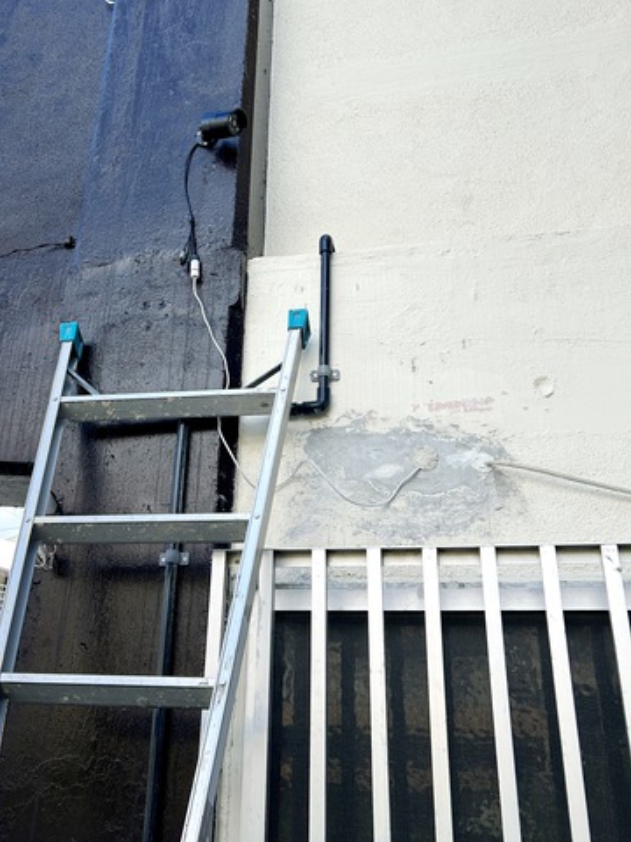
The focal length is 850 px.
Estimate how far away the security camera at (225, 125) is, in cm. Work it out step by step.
Edges: (197, 136), (246, 116)
Actual size ≈ 18.5 cm
Size in pixels = √((246 - 197)² + (136 - 116)²) = 53 px
Distance = focal length × actual size / size in pixels = 850 × 18.5 / 53 = 296.7 cm
